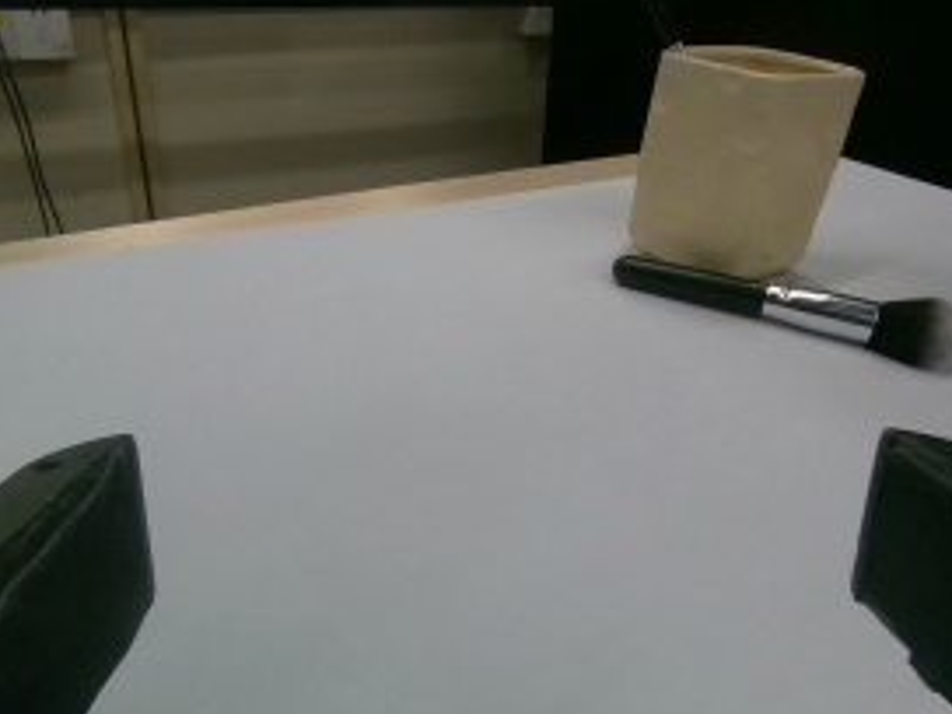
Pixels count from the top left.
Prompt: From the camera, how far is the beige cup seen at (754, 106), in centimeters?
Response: Approx. 35.8 cm.

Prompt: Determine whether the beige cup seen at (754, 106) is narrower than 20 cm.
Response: Yes.

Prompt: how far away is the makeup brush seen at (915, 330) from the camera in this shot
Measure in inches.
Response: Approx. 13.7 in.

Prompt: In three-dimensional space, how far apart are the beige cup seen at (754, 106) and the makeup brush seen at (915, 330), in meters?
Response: Approx. 0.128 m.

